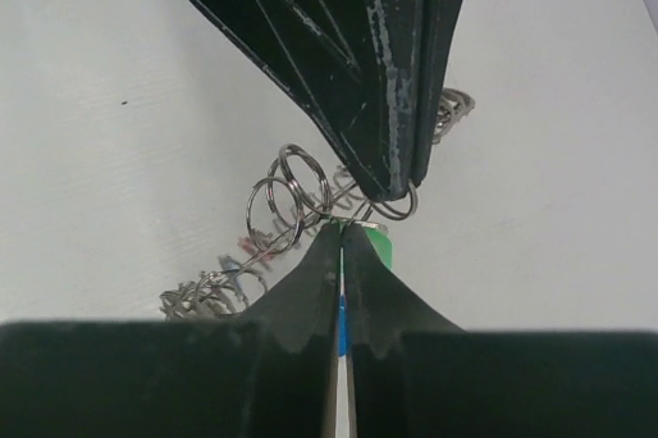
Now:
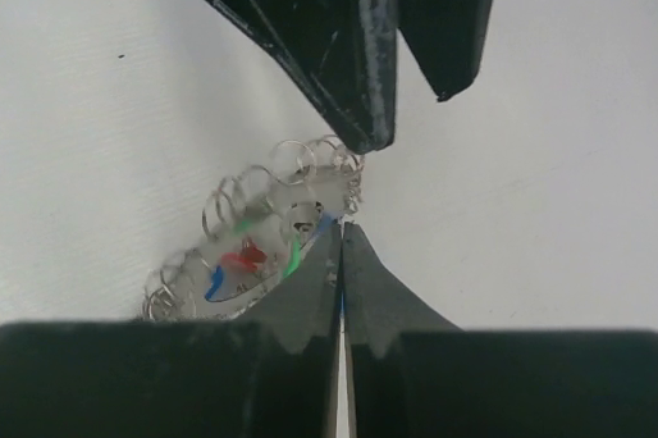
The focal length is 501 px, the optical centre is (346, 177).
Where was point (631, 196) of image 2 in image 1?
[620, 236]
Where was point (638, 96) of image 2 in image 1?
[624, 138]
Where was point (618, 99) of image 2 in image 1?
[605, 141]
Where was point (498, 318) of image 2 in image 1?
hidden
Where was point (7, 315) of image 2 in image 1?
hidden
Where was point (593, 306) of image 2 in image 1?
hidden
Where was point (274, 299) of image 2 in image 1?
on the gripper
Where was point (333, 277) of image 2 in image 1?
on the gripper
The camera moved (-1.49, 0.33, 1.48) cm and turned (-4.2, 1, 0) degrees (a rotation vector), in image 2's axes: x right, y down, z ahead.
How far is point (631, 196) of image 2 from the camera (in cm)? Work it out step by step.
Same point in image 1: (620, 236)
Lens distortion: small
Without the rotation = (620, 236) rotated by (4.2, -1, 0) degrees = (607, 199)
Shift in x = 607 − 631 = -24 px
Pixels from centre = 607 − 346 = 261 px
Depth = (focal length × move right − pixels from centre × move ahead) / shift = (501 × (-1.49) − 261 × 1.48) / (-24) = (-746.49 − 386.28) / (-24) = -1132.77 / (-24) = 47.2 cm
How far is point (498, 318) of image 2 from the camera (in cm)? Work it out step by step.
Same point in image 1: hidden, so can't triangulate
Estimated depth ≈ 41.4 cm
